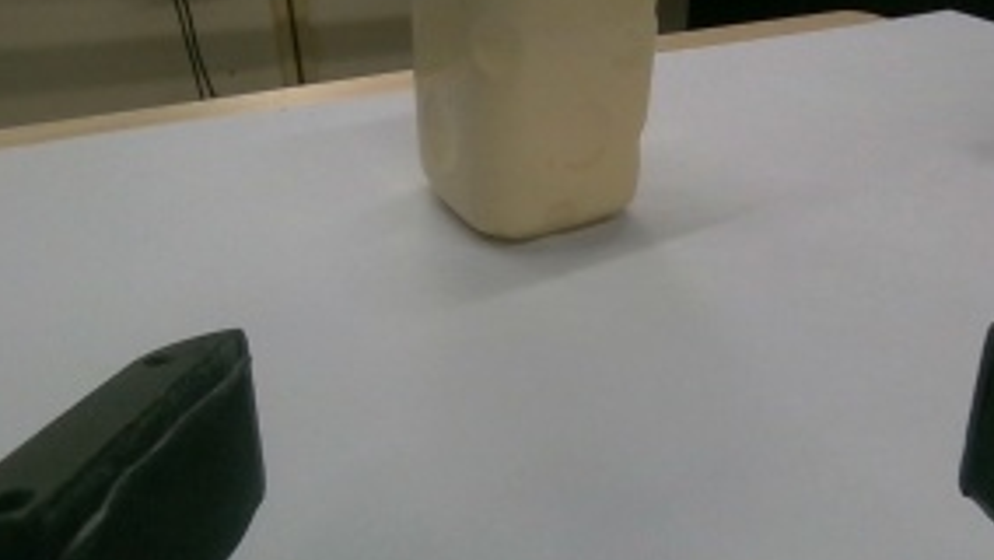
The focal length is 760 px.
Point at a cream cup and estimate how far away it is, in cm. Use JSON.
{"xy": [537, 75], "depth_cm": 27.6}
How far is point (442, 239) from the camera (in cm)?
32.3
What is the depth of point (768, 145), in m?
0.42
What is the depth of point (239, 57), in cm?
142.0
